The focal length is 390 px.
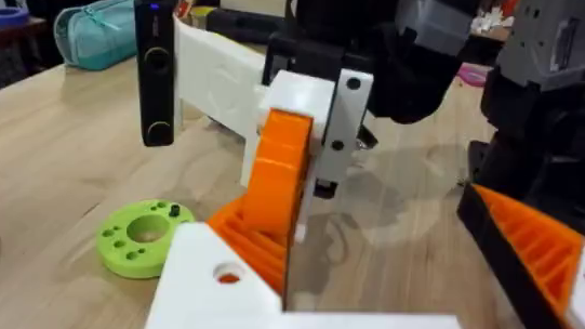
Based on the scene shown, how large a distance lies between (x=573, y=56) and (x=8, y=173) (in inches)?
22.72

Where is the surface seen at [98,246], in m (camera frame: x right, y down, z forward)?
(-0.169, 0.071, 0.337)

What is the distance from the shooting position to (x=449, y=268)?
37.9cm

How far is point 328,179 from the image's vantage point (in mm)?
249

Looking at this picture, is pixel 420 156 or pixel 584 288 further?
pixel 420 156

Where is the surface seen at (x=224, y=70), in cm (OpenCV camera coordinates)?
(-4.6, -6.3, 26.5)

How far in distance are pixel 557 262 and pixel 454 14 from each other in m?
0.215

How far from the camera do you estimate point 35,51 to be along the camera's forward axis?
2.195 meters

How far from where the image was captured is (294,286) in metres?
0.345

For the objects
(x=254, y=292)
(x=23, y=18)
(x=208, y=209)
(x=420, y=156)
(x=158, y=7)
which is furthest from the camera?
(x=23, y=18)

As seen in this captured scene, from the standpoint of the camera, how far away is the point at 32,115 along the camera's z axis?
1.809 ft

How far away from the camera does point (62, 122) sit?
21.29 inches

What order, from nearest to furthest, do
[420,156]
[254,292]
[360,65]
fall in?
[254,292]
[360,65]
[420,156]

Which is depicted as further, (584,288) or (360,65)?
(360,65)

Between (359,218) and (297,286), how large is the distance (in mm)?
119

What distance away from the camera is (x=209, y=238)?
0.381 feet

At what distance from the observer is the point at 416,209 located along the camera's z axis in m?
0.451

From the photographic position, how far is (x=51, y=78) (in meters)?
0.663

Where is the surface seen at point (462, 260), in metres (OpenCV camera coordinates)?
(0.167, 0.094, 0.390)

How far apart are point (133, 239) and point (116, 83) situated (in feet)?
1.288

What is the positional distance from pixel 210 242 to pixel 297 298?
0.789 feet

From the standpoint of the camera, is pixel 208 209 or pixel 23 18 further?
pixel 23 18

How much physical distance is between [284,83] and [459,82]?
2.279 feet
